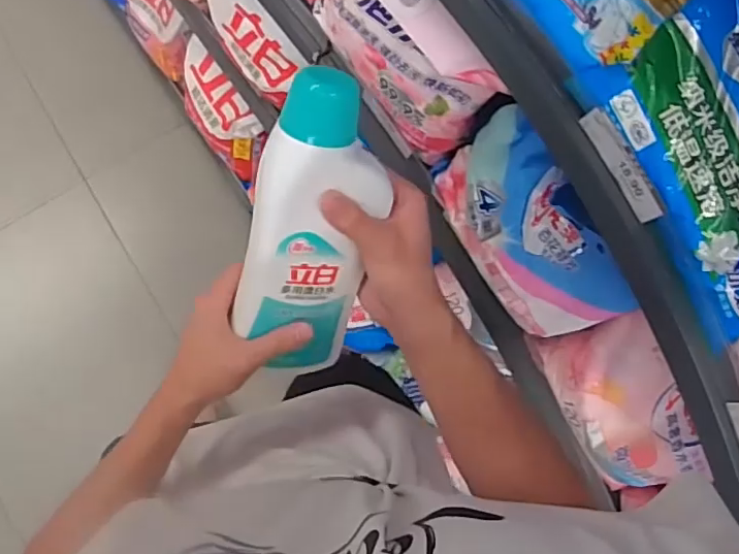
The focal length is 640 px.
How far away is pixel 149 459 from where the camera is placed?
46.1cm

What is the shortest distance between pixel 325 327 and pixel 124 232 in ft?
4.247

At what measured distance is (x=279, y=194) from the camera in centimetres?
39.9

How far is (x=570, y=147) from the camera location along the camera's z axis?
1.735 feet

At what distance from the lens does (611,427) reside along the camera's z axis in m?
0.701

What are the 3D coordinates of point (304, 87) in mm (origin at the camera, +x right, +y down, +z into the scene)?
(-36, -115, 378)

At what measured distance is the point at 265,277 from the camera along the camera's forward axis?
43.6 cm

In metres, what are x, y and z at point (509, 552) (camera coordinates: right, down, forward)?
(0.076, 0.129, 0.282)

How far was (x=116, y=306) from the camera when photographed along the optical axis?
1541 mm

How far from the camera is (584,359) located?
71.3cm

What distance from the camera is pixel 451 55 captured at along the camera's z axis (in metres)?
0.578

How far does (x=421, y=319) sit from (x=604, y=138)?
8.73 inches

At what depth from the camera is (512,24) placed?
50.7cm

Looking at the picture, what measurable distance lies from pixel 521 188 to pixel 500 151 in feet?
0.162

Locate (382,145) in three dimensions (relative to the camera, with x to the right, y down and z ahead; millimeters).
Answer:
(22, -178, 863)
